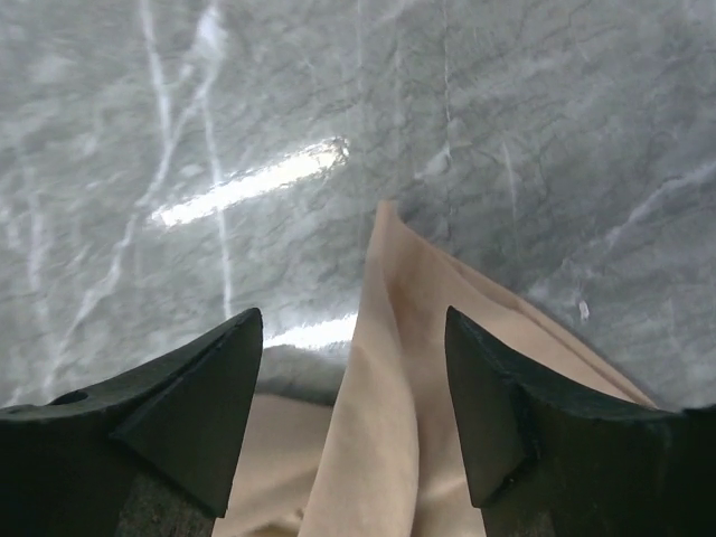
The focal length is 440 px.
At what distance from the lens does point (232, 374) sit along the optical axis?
118 mm

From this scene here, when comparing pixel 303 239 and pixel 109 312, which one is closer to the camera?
pixel 303 239

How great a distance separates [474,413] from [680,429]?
0.069 meters

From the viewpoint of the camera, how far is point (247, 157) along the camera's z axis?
0.184 meters

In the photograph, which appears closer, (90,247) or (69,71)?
(69,71)

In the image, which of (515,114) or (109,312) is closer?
(515,114)

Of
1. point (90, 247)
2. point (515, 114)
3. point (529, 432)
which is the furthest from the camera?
point (90, 247)

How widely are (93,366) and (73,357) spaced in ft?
0.040

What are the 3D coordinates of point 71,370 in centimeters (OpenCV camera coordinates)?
(-15.9, 5.6, 23.3)

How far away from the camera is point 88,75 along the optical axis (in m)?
0.187

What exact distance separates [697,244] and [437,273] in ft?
0.317

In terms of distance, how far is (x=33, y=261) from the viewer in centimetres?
21.9

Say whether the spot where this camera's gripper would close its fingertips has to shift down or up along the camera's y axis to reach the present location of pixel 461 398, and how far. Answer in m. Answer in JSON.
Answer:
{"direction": "down", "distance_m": 0.018}

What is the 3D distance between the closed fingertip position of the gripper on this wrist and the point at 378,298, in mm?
42

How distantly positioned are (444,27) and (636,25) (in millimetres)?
64

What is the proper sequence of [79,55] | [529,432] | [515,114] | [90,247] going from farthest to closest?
[90,247] > [79,55] > [515,114] > [529,432]

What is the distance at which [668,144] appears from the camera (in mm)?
155

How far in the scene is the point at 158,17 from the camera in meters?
0.175

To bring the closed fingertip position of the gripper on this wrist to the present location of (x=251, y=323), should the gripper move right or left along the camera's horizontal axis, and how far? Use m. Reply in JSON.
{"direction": "left", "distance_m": 0.030}

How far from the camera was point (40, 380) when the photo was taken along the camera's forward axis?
0.239 metres

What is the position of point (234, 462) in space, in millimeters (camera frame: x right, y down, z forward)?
(-36, 54, 120)

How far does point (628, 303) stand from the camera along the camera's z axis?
0.172 metres

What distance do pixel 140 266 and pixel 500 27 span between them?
18.5 centimetres

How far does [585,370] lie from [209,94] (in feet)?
0.632

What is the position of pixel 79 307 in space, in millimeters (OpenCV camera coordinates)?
(-145, 21, 221)

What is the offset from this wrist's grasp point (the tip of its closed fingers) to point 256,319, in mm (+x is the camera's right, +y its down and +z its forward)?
(-30, -1, -8)

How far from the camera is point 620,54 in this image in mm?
151
